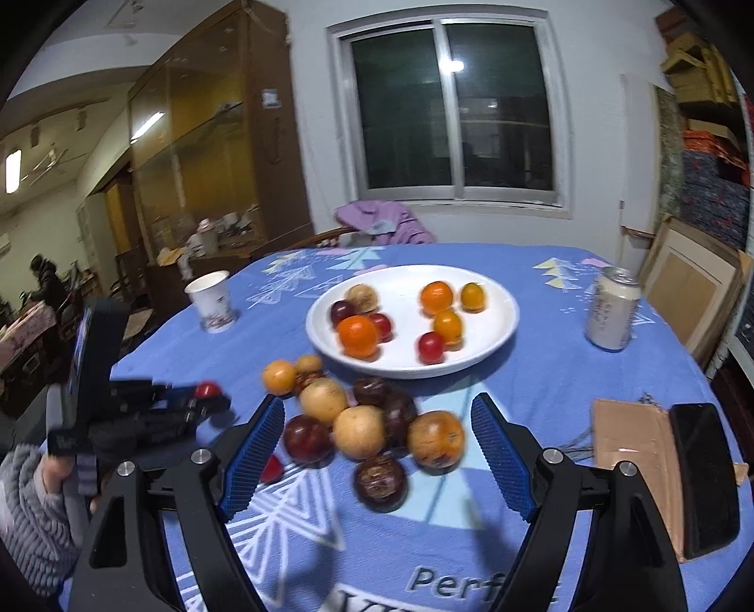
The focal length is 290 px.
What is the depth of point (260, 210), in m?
1.167
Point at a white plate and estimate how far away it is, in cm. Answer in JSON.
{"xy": [399, 285], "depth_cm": 45.0}
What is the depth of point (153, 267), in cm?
135.4
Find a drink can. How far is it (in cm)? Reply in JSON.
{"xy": [616, 298], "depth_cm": 24.2}
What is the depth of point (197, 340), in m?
0.402
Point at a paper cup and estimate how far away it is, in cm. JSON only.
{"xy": [208, 292], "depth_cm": 38.2}
